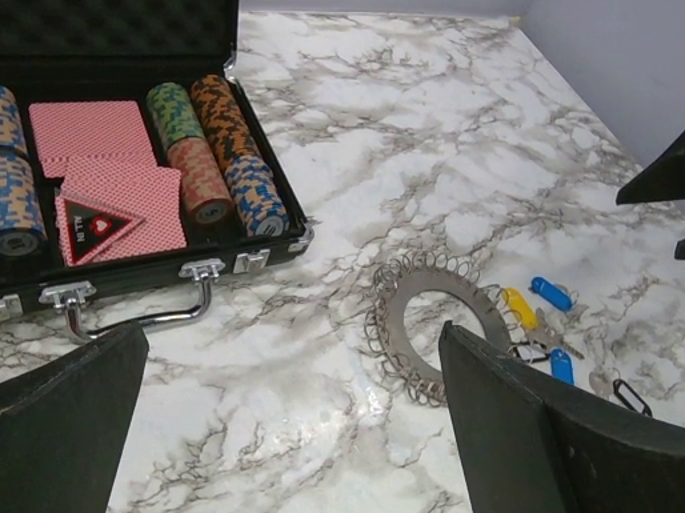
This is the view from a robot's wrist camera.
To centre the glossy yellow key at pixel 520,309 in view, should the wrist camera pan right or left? right
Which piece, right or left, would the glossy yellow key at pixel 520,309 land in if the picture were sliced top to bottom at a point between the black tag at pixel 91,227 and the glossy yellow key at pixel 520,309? right
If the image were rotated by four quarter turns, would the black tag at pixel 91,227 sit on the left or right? left
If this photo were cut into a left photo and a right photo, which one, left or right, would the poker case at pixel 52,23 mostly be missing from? right
